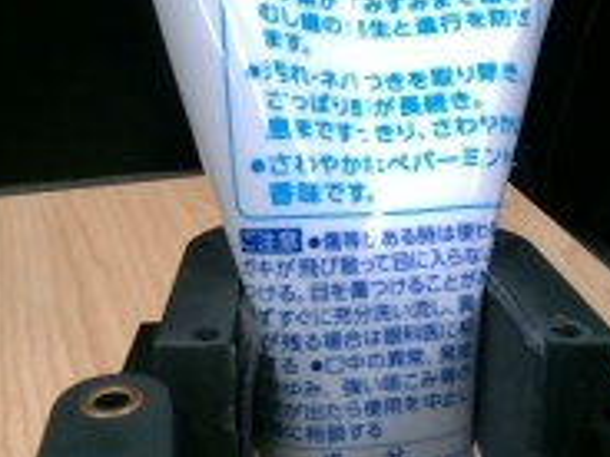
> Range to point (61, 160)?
63.4 cm
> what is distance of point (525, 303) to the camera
8.1 cm
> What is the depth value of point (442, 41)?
8.1 cm
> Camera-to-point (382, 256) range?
8.3 cm
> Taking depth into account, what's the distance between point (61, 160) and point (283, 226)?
59.4 cm
